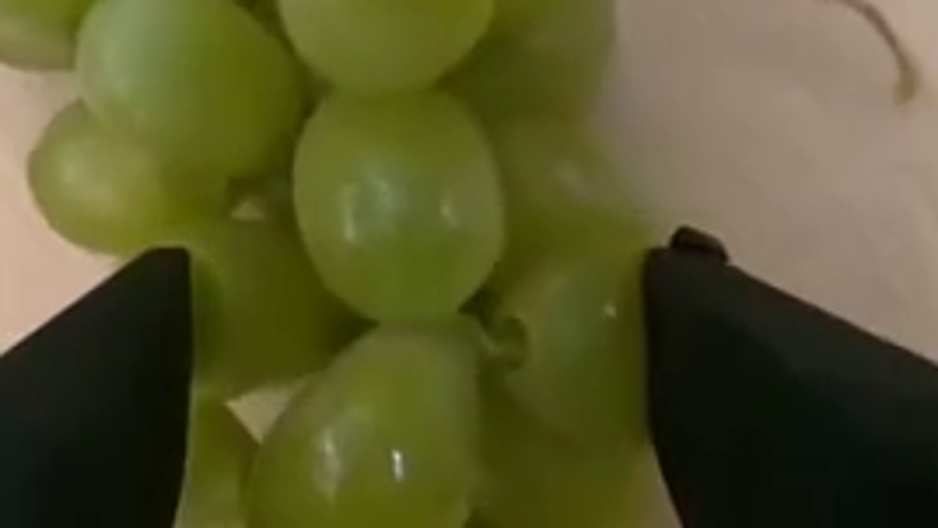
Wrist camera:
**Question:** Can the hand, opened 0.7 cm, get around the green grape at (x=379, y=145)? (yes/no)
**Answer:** No

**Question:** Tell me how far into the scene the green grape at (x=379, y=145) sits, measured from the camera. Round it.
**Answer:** The camera is 9 cm from the green grape at (x=379, y=145).

